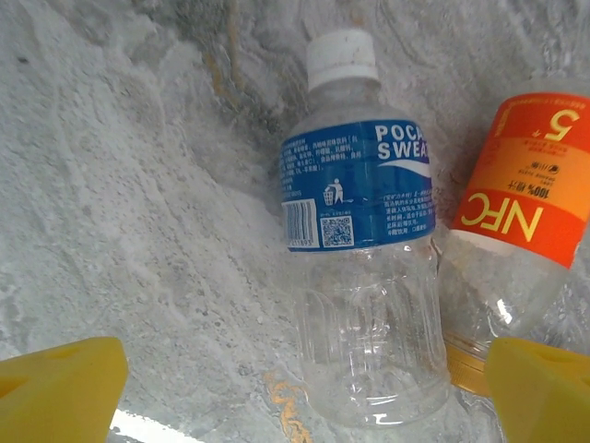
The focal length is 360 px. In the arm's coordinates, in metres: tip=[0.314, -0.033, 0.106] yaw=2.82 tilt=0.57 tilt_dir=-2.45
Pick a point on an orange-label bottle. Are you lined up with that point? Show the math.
Orange-label bottle: pixel (525, 200)
Spot straight below the gripper: (244, 298)
Gap right in the picture ≈ 0.121 m
Gap up in the picture ≈ 0.047 m
Picture right, in the arm's axes = (cos(yaw), sin(yaw)) = (cos(2.82), sin(2.82)) = (-0.949, 0.316)
Picture up, in the arm's axes = (-sin(yaw), cos(yaw)) = (-0.316, -0.949)
Move = gap right * picture right + gap up * picture up = 0.121 * (-0.949, 0.316) + 0.047 * (-0.316, -0.949) = (-0.130, -0.006) m
New position = tip + move = (0.314, -0.033) + (-0.130, -0.006) = (0.184, -0.039) m
Distance to move = sqrt((-0.130)^2 + (-0.006)^2) = 0.130 m
Lined up (within 0.02 m)? 0.130 >= 0.02, so no
